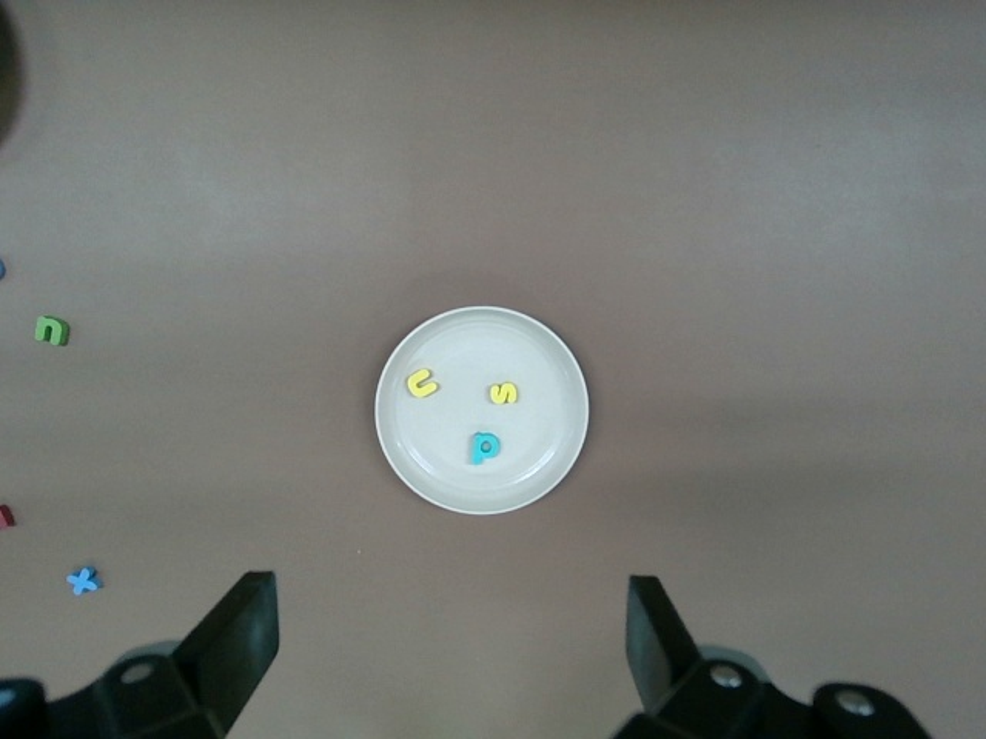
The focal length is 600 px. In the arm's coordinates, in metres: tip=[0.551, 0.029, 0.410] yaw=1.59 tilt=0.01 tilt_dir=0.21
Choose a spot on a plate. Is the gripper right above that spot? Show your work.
Plate: pixel (481, 391)
Where the gripper would land: (480, 380)
Gap right in the image ~ 0.001 m
Gap up in the image ~ -0.012 m
Image right, in the arm's axes = (cos(yaw), sin(yaw)) = (cos(1.59), sin(1.59)) = (-0.019, 1.000)
Image up, in the arm's axes = (-sin(yaw), cos(yaw)) = (-1.000, -0.019)
Move = gap right * image right + gap up * image up = 0.001 * (-0.019, 1.000) + (-0.012) * (-1.000, -0.019) = (0.012, 0.001) m
Target = tip + move = (0.551, 0.029) + (0.012, 0.001) = (0.563, 0.030) m
Distance to move = sqrt(0.012**2 + 0.001**2) = 0.012 m
Lined up (within 0.02 m)? 0.012 < 0.02, so yes
